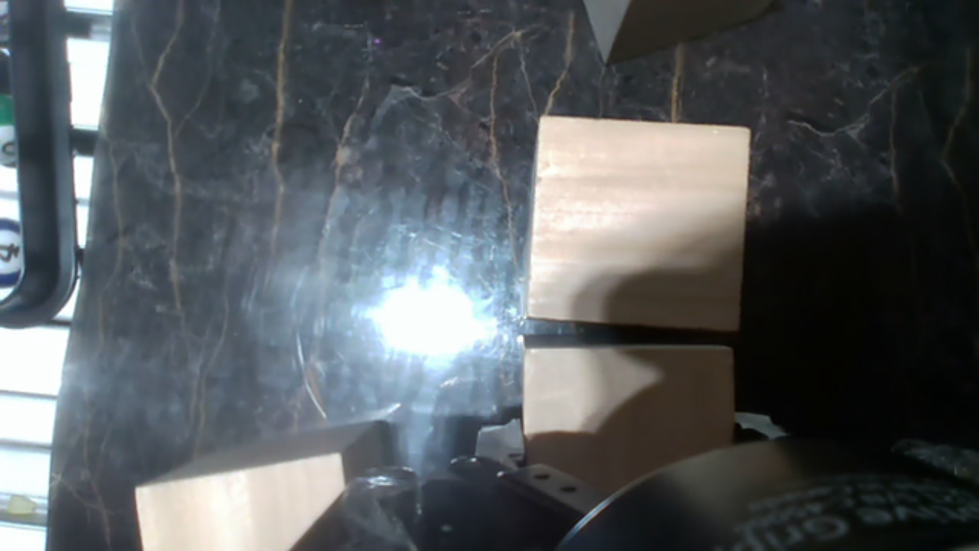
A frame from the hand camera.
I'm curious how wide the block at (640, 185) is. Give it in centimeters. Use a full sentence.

In reality, the block at (640, 185) is 6.1 centimetres wide.

